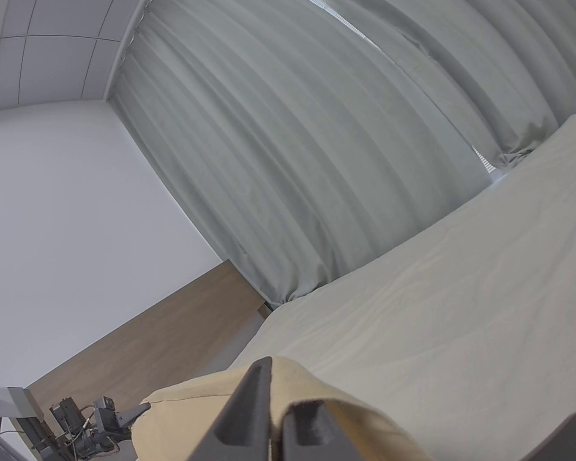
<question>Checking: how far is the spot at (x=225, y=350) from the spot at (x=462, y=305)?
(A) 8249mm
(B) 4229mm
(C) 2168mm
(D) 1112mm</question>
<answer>D</answer>
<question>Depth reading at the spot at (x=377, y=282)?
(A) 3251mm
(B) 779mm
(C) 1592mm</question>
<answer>B</answer>
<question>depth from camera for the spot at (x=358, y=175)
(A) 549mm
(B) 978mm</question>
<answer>B</answer>
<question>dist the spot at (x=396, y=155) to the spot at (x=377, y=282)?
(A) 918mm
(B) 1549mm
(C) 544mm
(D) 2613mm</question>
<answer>C</answer>
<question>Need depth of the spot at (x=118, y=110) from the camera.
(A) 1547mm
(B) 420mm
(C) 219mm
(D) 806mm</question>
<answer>A</answer>
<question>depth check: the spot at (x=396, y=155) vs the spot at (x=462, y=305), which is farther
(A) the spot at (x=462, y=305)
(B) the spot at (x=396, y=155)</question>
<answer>B</answer>
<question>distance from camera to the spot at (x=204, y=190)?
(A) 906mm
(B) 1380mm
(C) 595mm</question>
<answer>B</answer>
